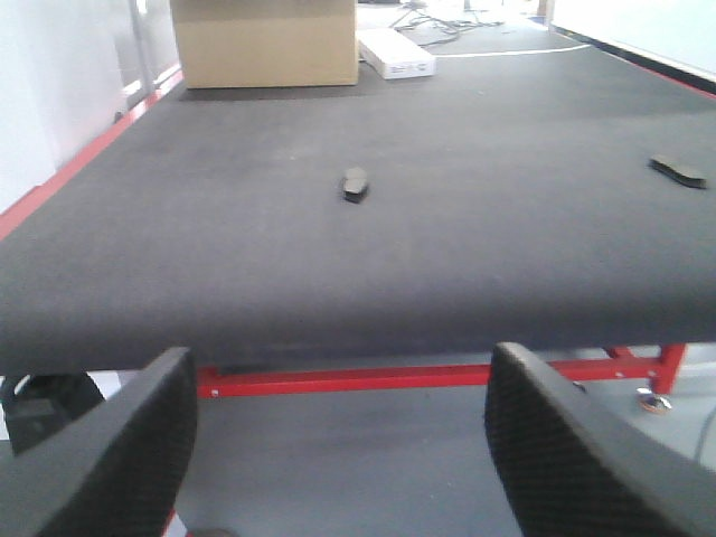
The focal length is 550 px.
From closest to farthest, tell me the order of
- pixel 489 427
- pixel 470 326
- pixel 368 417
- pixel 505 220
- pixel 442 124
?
pixel 489 427 < pixel 470 326 < pixel 505 220 < pixel 442 124 < pixel 368 417

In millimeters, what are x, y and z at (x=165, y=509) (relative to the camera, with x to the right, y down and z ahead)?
(-33, 49, 102)

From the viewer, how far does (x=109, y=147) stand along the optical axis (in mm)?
1078

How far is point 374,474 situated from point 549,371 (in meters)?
1.323

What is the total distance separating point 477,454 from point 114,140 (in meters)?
1.086

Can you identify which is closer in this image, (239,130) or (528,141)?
(528,141)

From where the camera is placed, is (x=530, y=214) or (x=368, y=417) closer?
(x=530, y=214)

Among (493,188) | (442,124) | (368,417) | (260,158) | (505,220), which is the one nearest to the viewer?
(505,220)

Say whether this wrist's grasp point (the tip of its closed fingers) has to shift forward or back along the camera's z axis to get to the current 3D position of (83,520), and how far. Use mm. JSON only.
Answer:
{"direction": "back", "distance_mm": 51}

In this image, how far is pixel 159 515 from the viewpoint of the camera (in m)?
0.099

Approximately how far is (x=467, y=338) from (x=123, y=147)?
0.791m

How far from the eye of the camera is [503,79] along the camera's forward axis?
143.7 centimetres

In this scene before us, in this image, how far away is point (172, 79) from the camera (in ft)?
5.284

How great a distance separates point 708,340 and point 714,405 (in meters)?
1.112

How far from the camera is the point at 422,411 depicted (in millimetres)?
1479

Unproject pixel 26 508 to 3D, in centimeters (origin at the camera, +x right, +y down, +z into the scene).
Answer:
(-3.7, 3.1, 6.4)

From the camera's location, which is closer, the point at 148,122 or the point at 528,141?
the point at 528,141

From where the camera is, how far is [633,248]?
2.157ft

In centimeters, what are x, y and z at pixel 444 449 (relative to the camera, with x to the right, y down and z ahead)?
(24.5, 50.7, 136.7)

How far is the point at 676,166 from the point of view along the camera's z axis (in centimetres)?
84.2

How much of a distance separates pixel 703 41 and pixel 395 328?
118.7 centimetres

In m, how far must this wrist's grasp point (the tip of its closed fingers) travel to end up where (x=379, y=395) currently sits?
1.417

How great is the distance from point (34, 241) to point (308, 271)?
0.386 m

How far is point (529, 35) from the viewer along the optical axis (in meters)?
2.021

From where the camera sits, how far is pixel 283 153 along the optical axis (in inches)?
39.43

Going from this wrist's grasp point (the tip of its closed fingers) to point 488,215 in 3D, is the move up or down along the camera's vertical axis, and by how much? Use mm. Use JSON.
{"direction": "up", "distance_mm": 68}

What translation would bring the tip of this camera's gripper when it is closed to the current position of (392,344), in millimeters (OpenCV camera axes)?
(51, 80, 482)
